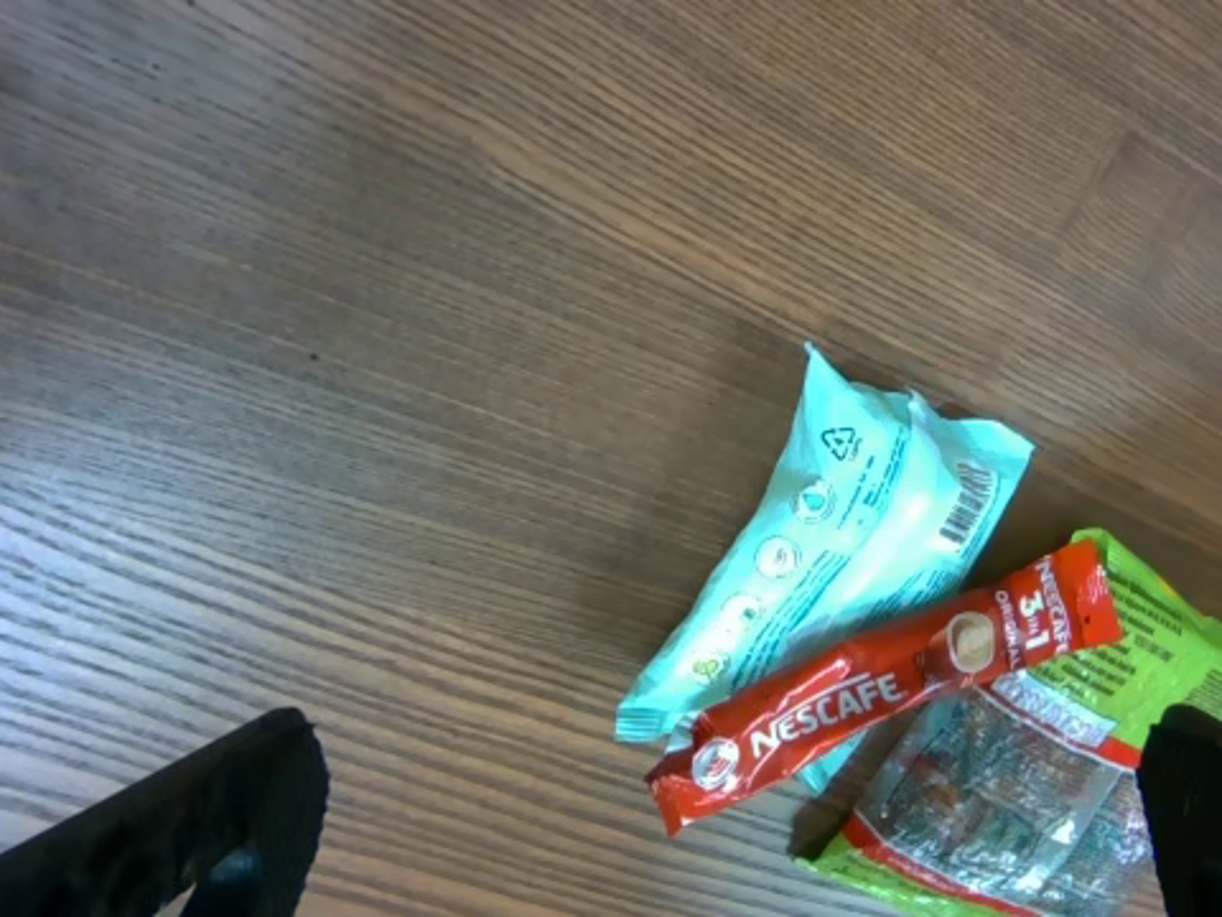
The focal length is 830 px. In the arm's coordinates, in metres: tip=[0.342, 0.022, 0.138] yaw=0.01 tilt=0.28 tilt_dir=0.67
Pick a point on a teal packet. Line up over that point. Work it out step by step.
Teal packet: at (897, 480)
Where the gripper would land: (615, 431)
Error right in the image ≈ 0.074 m
Error up in the image ≈ -0.009 m
Image right, in the arm's axes = (cos(yaw), sin(yaw)) = (cos(0.01), sin(0.01)) = (1.000, 0.010)
Image up, in the arm's axes = (-sin(yaw), cos(yaw)) = (-0.010, 1.000)
Move = error right × image right + error up × image up = 0.074 × (1.000, 0.010) + (-0.009) × (-0.010, 1.000) = (0.074, -0.008) m
Target = tip + move = (0.342, 0.022) + (0.074, -0.008) = (0.416, 0.014) m
Length of the move = √(0.074² + (-0.008)²) = 0.074 m
Lined up already (within 0.02 m)? 0.074 ≥ 0.02, so no
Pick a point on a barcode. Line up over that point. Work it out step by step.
Barcode: at (976, 480)
Where the gripper would land: (615, 431)
Error right in the image ≈ 0.102 m
Error up in the image ≈ -0.013 m
Image right, in the arm's axes = (cos(yaw), sin(yaw)) = (cos(0.01), sin(0.01)) = (1.000, 0.010)
Image up, in the arm's axes = (-sin(yaw), cos(yaw)) = (-0.010, 1.000)
Move = error right × image right + error up × image up = 0.102 × (1.000, 0.010) + (-0.013) × (-0.010, 1.000) = (0.102, -0.012) m
Target = tip + move = (0.342, 0.022) + (0.102, -0.012) = (0.444, 0.010) m
Length of the move = √(0.102² + (-0.012)²) = 0.103 m
Lined up already (within 0.02 m)? 0.103 ≥ 0.02, so no
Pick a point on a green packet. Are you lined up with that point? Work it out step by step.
Green packet: at (999, 829)
Where the gripper would land: (615, 431)
Error right in the image ≈ 0.128 m
Error up in the image ≈ -0.145 m
Image right, in the arm's axes = (cos(yaw), sin(yaw)) = (cos(0.01), sin(0.01)) = (1.000, 0.010)
Image up, in the arm's axes = (-sin(yaw), cos(yaw)) = (-0.010, 1.000)
Move = error right × image right + error up × image up = 0.128 × (1.000, 0.010) + (-0.145) × (-0.010, 1.000) = (0.129, -0.144) m
Target = tip + move = (0.342, 0.022) + (0.129, -0.144) = (0.471, -0.122) m
Length of the move = √(0.129² + (-0.144)²) = 0.193 m
Lined up (within 0.02 m)? 0.193 ≥ 0.02, so no
